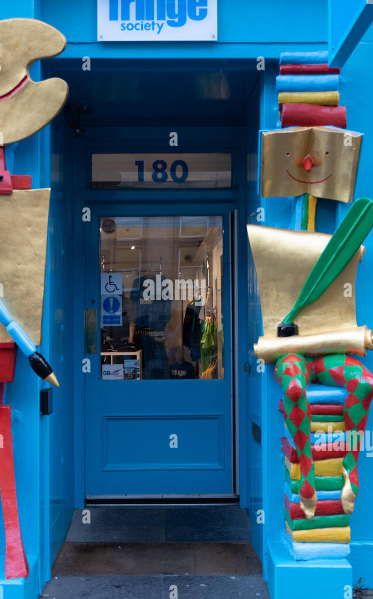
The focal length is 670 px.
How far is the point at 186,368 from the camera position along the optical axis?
5.78 meters

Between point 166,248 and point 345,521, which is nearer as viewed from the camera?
point 345,521

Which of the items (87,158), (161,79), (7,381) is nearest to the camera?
(7,381)

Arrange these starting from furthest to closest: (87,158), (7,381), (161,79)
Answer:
1. (87,158)
2. (161,79)
3. (7,381)

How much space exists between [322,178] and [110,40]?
1.56m

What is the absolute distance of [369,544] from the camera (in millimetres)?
4192

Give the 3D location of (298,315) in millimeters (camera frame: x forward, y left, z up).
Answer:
(3931, -654, -95)

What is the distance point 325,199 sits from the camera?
418 cm

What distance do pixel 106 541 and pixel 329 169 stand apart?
3144 mm

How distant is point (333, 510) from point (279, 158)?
207 centimetres

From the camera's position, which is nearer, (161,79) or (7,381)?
(7,381)

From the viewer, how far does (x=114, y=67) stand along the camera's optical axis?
14.3 feet

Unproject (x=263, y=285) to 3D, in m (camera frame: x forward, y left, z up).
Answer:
(3.96, -0.45, 0.08)

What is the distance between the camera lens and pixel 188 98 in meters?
5.16

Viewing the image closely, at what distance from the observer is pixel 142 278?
229 inches

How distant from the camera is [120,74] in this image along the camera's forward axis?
448cm

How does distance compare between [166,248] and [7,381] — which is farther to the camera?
[166,248]

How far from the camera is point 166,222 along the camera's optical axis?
5.80 m

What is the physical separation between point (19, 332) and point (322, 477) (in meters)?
1.91

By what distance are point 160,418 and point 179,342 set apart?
0.66 m

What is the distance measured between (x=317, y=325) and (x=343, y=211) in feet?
2.47

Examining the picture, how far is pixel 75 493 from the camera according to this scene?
5.54 m

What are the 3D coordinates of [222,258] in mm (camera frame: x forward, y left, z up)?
(5807, -307, 349)
